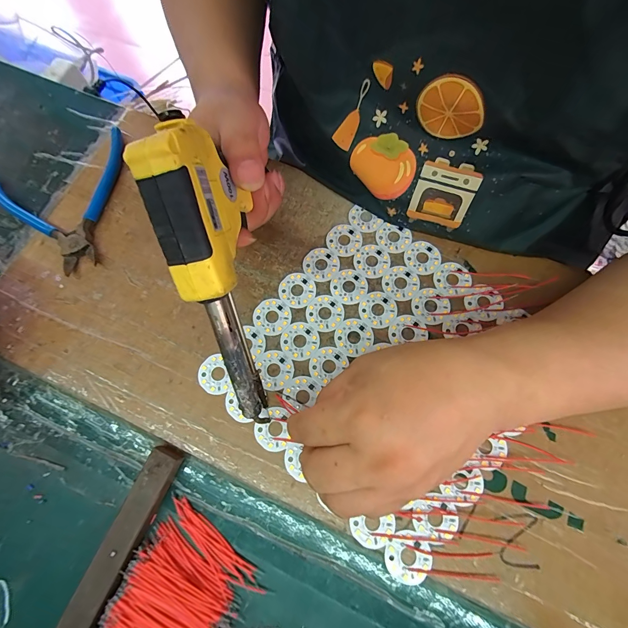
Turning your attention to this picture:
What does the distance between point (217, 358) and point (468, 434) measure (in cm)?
18.2

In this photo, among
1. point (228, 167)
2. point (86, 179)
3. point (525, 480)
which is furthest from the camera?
point (86, 179)

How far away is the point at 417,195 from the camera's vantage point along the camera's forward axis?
0.25 m

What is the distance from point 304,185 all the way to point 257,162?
112 millimetres

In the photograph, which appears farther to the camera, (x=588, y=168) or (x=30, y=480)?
(x=30, y=480)

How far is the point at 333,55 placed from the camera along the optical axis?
0.704 feet

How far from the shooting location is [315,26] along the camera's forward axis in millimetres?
206

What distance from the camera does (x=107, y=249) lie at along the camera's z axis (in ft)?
0.94

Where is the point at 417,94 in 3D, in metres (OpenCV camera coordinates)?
(0.068, -0.144, 0.211)

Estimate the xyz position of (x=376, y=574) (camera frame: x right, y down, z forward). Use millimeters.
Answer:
(42, 176, 217)

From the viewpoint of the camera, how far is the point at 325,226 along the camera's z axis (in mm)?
288

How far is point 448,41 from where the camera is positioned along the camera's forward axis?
18.2 centimetres

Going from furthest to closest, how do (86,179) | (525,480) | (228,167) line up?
(86,179) → (525,480) → (228,167)

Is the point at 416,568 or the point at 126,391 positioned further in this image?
the point at 126,391

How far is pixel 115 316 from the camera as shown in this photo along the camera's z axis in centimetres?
26.8

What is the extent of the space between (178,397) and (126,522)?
0.278 feet

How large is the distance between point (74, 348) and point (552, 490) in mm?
378

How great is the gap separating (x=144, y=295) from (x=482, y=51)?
0.937ft

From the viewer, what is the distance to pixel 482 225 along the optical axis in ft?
0.84

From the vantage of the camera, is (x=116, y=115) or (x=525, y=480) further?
(x=116, y=115)

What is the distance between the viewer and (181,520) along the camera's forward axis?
0.23m

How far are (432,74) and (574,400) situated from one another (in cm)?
20.9

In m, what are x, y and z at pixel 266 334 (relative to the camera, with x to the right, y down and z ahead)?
(-0.038, 0.017, 0.261)
